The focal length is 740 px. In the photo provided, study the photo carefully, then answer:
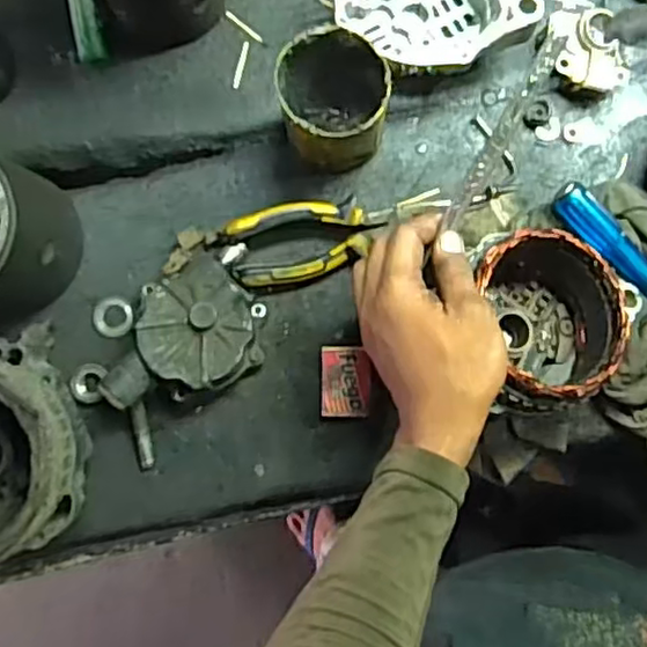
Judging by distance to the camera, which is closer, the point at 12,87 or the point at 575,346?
the point at 575,346

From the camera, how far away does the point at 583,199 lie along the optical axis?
1.747 ft

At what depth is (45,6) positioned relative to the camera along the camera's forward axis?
60.6cm

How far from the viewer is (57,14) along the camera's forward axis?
60.6cm

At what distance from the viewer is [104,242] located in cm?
60.7

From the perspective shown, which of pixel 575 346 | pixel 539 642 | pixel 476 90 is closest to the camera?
pixel 539 642

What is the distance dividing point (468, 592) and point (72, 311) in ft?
1.183

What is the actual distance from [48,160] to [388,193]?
0.267 meters

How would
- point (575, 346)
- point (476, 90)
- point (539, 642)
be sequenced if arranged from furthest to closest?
point (476, 90) > point (575, 346) > point (539, 642)

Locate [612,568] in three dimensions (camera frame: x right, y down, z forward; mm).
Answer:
(226, 189, 570)

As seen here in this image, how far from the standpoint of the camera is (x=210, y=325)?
0.543 metres

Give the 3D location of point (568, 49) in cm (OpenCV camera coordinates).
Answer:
(19.4, -21.7, 55.0)

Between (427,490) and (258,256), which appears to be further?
(258,256)

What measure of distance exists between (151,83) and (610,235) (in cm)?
37.8

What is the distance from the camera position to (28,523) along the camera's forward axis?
499 millimetres

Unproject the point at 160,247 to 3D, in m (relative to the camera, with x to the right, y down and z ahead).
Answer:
(-0.124, -0.062, 0.604)

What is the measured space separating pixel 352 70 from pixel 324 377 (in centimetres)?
23.4

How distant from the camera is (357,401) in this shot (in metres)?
0.573

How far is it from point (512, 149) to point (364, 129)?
165 mm

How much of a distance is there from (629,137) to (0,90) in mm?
492

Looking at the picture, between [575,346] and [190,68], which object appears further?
[190,68]

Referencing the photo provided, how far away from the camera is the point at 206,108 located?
1.957 ft

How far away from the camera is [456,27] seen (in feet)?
1.900
